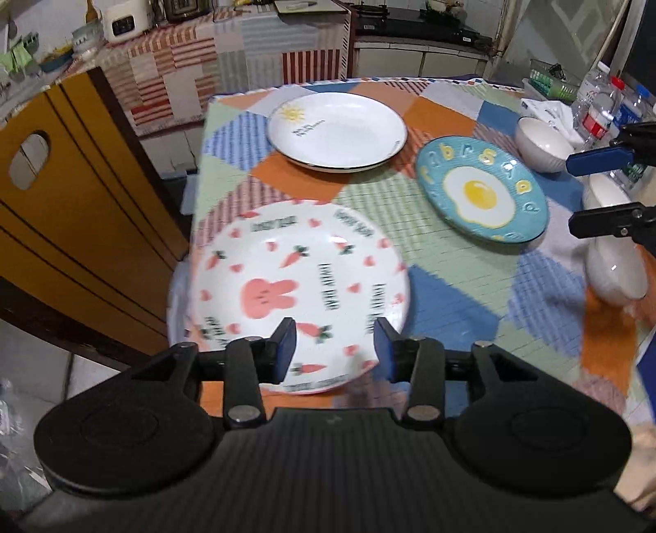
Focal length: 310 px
(1) Point to the patchwork-cloth tabletop, then give the depth in cm.
Solution: 451,286, 33 centimetres
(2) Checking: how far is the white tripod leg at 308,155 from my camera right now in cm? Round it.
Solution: no white tripod leg visible
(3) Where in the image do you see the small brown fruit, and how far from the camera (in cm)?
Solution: not in this picture
(4) Where in the image can you see the sun plate?
Solution: 337,128
(5) Where in the image do you see a rabbit plate, and how far from the camera (in cm)?
Solution: 287,294, 31 centimetres
